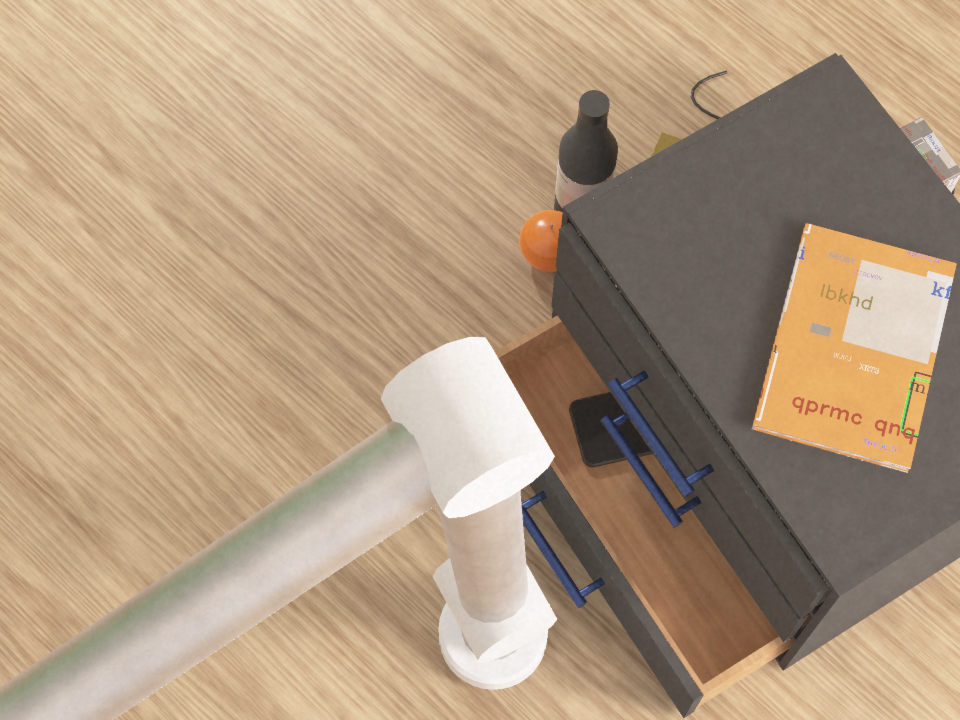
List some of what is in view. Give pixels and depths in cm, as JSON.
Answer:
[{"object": "bottle", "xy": [586, 151], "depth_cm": 183.3}]

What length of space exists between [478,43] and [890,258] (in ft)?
2.08

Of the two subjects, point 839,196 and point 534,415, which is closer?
point 839,196

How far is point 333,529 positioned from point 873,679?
815mm

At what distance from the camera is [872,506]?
5.118ft

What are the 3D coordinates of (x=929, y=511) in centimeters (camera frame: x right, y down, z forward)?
(38.3, 12.9, 155.8)

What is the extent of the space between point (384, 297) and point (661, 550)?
0.40m

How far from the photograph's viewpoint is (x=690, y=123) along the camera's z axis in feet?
6.68

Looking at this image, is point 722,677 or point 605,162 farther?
point 605,162

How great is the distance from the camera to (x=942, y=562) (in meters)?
1.79

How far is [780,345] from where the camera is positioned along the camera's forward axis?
160.2 cm

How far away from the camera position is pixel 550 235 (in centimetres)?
191.8

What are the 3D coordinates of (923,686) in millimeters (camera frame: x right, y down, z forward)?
(438, 323, 1806)

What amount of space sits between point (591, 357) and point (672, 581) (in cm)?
24.2

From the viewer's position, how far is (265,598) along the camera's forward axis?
1.20m

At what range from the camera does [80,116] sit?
2.04 m

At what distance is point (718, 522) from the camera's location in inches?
66.88
